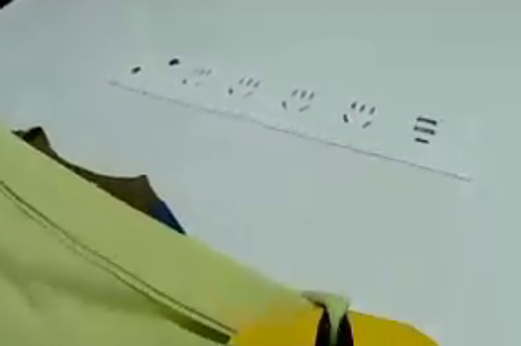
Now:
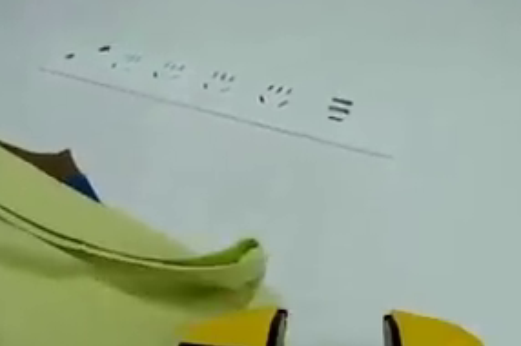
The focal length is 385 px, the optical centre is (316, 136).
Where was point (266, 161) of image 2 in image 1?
[354, 186]
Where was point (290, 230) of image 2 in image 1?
[381, 260]
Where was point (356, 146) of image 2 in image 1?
[441, 169]
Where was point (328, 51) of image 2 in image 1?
[405, 65]
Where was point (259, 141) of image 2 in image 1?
[345, 164]
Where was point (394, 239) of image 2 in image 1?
[482, 268]
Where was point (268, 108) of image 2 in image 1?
[353, 128]
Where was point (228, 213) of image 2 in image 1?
[318, 244]
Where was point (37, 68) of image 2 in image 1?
[101, 82]
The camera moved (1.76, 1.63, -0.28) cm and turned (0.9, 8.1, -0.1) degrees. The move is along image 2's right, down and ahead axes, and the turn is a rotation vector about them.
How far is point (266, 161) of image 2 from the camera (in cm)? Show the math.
Same point in image 1: (354, 186)
Lens distortion: small
Corrected for the turn = (354, 186) rotated by (-0.9, -8.1, 0.1) degrees = (299, 192)
Shift in x = 299 − 266 = 33 px
Pixels from centre = 299 − 316 = -17 px
Depth = (focal length × move right − pixels from centre × move ahead) ÷ shift = (385 × 1.76 − (-17) × (-0.28)) ÷ 33 = (677.6 − 4.76) ÷ 33 = 672.84 ÷ 33 = 20.4 cm
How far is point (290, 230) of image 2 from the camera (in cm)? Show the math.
Same point in image 1: (381, 260)
Lens distortion: too large to triangulate
Depth ≈ 17.0 cm
